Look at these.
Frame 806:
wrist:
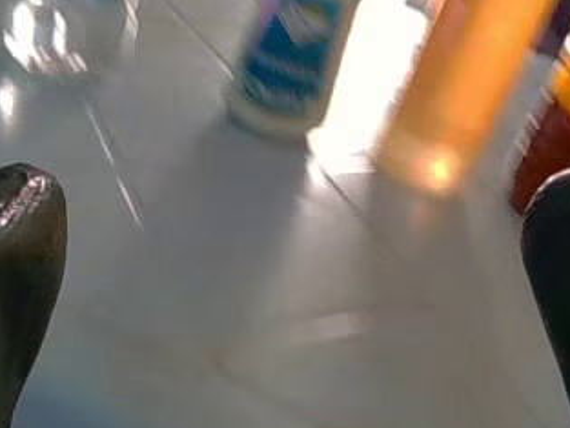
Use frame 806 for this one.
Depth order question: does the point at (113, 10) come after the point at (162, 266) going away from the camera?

Yes

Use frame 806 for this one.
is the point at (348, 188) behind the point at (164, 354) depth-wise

Yes

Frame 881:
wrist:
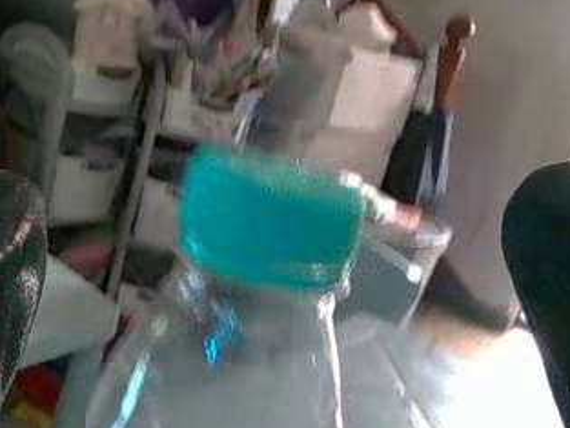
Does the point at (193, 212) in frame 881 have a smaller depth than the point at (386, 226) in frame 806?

Yes

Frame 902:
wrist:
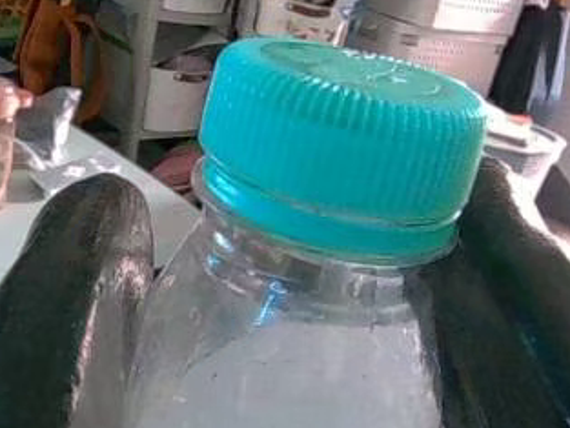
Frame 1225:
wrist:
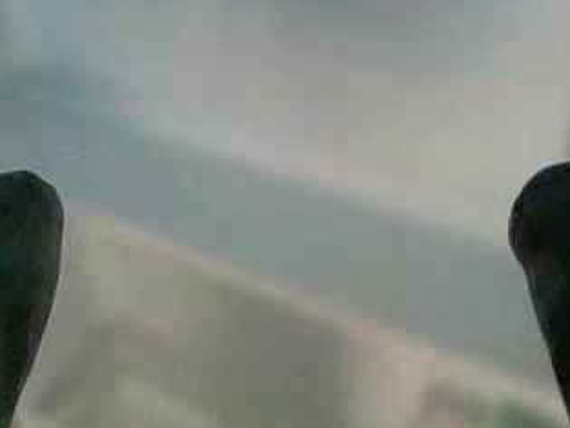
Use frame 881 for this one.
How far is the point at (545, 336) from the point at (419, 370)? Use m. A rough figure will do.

0.56 m

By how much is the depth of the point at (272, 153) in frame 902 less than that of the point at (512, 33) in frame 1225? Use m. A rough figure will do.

0.18 m

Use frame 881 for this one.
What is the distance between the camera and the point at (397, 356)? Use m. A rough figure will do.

0.65 m

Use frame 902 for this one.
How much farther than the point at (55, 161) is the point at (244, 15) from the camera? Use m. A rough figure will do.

0.43 m

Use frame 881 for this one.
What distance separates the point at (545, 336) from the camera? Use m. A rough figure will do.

0.09 m

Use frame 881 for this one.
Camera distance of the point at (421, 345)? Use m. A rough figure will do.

0.69 m

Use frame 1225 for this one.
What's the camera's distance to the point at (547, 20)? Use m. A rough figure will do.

0.25 m

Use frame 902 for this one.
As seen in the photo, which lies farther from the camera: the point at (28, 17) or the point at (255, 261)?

The point at (28, 17)

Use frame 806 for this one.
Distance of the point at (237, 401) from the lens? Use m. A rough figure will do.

0.21 m

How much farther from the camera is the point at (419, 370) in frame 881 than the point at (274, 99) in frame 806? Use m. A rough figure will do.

0.26 m

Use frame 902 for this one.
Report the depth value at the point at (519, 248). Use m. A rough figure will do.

0.08 m

